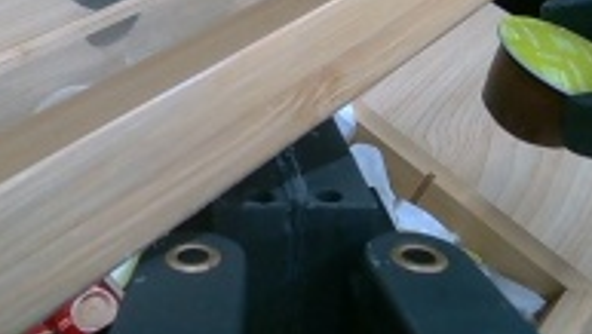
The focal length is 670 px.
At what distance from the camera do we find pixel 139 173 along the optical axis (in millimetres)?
74

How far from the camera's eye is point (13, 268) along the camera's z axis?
0.066 meters

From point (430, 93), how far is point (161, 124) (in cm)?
39.4

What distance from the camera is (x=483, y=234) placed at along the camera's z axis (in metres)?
0.295

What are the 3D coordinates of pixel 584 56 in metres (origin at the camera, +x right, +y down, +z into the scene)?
(0.101, -0.040, 0.249)

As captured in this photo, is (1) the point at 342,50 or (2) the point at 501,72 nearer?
(1) the point at 342,50

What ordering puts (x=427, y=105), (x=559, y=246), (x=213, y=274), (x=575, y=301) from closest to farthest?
(x=213, y=274)
(x=575, y=301)
(x=559, y=246)
(x=427, y=105)

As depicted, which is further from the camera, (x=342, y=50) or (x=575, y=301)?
(x=575, y=301)

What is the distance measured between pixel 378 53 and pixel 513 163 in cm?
35.7

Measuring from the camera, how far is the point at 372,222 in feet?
0.278

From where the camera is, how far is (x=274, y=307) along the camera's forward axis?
0.279 feet

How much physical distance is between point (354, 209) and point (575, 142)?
170mm

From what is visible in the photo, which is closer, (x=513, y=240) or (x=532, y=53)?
(x=532, y=53)

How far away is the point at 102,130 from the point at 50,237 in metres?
0.013

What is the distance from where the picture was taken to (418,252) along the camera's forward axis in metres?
0.077

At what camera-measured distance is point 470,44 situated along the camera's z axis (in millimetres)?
498

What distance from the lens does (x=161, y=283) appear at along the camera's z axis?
70 millimetres

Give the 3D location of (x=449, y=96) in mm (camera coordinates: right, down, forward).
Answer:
(99, -47, 455)

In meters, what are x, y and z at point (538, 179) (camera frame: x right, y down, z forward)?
(0.144, 0.006, 0.429)

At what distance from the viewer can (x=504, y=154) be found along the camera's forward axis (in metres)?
0.435

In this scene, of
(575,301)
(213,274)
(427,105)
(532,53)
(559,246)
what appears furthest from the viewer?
(427,105)

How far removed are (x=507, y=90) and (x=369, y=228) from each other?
171 mm

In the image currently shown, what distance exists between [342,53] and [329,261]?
2.8 centimetres
